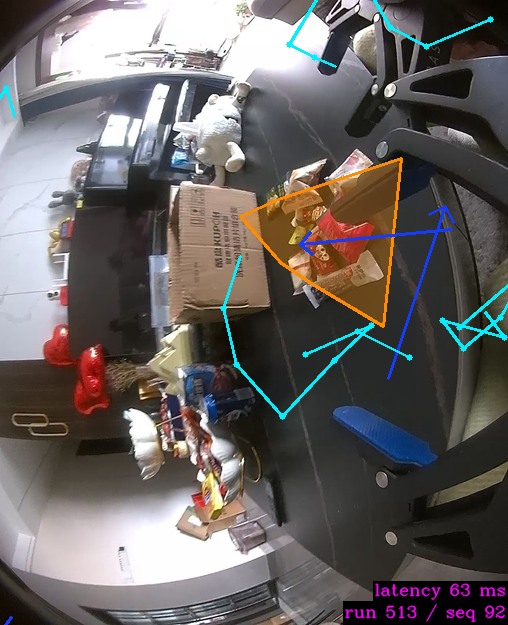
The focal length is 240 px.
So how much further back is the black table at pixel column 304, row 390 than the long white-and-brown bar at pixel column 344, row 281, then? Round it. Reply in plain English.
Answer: Around 9 cm, I think.
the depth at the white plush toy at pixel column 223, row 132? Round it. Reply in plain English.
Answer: It's 45 cm away.
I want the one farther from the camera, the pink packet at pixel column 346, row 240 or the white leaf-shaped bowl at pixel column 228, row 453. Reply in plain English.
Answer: The white leaf-shaped bowl is more distant.
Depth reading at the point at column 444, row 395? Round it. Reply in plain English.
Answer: 17 cm from the camera.
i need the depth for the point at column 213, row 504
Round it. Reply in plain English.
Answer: Maybe 41 cm.
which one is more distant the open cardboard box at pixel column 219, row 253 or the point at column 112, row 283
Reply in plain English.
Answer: It's the point at column 112, row 283.
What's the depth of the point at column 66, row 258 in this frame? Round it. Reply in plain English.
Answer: About 129 cm.
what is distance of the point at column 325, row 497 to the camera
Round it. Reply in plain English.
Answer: 30 cm.
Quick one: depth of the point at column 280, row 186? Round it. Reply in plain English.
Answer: It's about 35 cm away.
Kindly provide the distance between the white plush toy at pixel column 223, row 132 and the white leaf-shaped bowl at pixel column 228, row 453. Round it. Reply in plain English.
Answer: Looks like 72 cm.
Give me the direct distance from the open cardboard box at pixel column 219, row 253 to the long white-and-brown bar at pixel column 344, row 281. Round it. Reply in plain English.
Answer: roughly 21 cm
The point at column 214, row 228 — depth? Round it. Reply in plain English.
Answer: The camera is 37 cm from the point at column 214, row 228.
